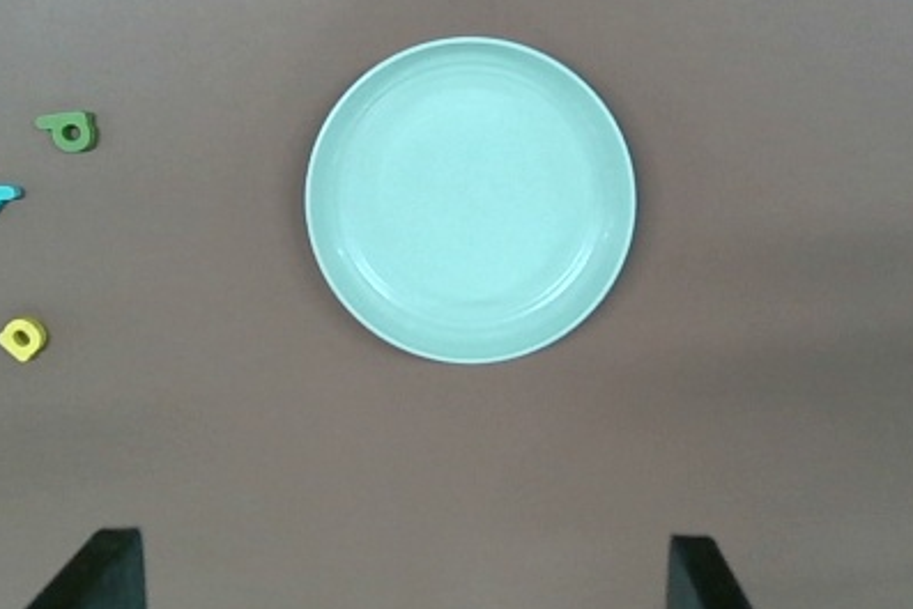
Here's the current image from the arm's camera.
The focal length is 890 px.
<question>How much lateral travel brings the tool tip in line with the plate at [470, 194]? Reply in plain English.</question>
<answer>Laterally, the plate at [470, 194] lies away from the gripper tips by 1.3 cm to the right.</answer>
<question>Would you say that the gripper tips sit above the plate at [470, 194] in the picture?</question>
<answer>No.</answer>
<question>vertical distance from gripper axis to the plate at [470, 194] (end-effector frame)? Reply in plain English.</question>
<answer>The up/down move of the end effector in its own frame that lines it up with the plate at [470, 194] is 3.7 cm up.</answer>
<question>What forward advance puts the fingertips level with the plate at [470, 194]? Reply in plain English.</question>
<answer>In the pointing direction, the distance still to close between the jaws and the plate at [470, 194] is 39.7 cm.</answer>
